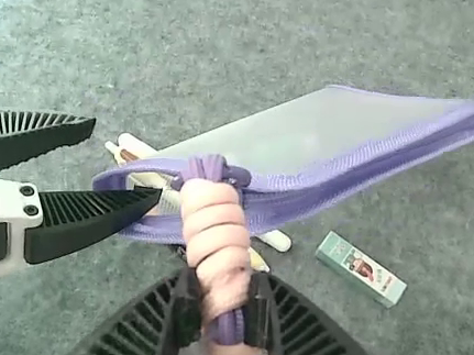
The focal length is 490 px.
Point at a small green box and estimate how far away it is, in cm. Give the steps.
Position in the image: (335, 253)
Opposite edges: (321, 242), (399, 298)
Span in pixels = sqrt((399 - 321)^2 + (298 - 242)^2) = 96 px
Actual span: about 5.9 cm
Depth = focal length * actual span / span in pixels = 490 * 5.9 / 96 = 30.1 cm
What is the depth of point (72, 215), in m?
0.217
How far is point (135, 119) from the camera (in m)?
0.367
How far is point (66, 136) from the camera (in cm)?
25.3
